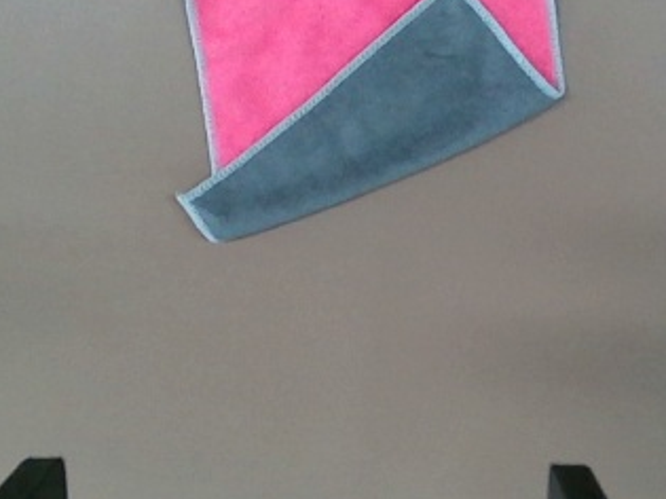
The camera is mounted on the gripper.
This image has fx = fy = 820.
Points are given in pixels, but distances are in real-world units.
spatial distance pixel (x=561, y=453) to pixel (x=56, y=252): 15 in.
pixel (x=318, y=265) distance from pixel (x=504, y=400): 6 in.
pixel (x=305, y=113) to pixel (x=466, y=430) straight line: 10 in.
